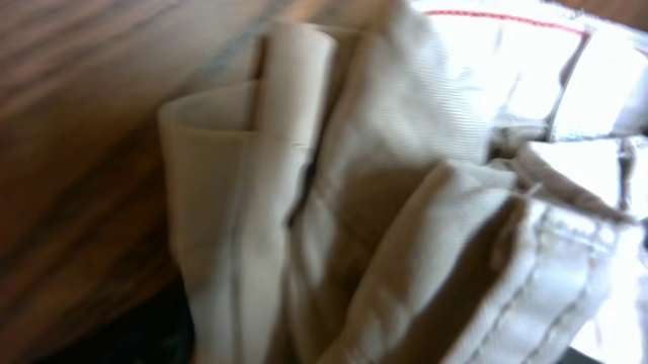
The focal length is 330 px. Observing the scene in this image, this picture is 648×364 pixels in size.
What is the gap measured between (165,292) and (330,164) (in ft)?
0.184

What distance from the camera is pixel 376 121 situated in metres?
0.095

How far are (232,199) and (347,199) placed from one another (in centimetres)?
3.1

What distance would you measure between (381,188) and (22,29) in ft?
0.298

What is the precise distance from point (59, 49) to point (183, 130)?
31 millimetres

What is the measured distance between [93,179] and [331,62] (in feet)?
0.232

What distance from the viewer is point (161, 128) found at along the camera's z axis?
0.085m

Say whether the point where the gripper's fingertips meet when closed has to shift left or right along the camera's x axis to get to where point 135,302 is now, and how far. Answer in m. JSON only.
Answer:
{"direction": "left", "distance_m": 0.053}

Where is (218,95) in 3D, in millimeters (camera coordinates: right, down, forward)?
(-28, -23, 86)

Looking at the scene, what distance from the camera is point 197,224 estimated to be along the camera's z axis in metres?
0.086

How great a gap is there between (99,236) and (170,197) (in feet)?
0.066

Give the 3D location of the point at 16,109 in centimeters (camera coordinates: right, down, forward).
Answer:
(-6.9, -1.7, 7.3)

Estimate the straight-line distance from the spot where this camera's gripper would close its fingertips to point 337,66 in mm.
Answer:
69

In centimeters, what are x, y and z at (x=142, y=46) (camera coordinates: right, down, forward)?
(-4.5, -3.3, 7.9)

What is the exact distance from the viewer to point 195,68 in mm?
85

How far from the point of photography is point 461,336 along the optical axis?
0.234 feet

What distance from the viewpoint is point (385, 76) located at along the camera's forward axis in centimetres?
9.8

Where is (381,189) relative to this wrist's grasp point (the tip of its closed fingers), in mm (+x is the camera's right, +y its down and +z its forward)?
(17, -32, -3)

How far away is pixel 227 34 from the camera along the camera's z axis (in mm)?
86

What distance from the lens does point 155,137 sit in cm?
8.5

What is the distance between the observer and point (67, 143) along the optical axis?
7.8 cm
